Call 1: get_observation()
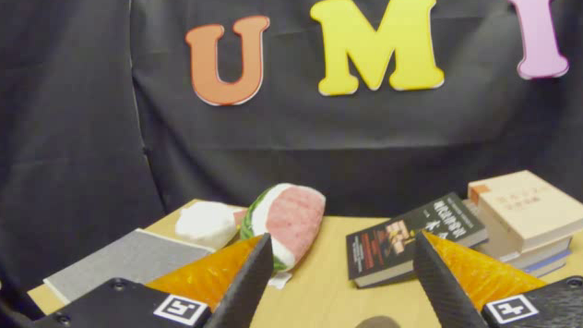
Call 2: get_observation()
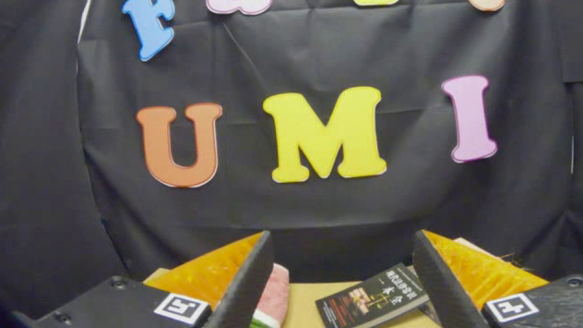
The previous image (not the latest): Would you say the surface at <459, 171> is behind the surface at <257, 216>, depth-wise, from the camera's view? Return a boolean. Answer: true
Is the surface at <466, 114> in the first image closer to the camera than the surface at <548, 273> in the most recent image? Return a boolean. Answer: true
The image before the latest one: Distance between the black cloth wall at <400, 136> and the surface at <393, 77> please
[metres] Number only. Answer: 0.186
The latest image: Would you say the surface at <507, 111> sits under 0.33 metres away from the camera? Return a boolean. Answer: false
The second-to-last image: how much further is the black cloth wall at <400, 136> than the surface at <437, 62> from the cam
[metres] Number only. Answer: 0.102
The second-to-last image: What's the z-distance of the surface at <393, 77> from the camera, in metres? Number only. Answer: 0.722
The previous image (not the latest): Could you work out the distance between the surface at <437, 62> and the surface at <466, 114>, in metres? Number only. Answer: 0.178
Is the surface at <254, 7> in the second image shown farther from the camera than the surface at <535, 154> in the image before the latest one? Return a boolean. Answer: true
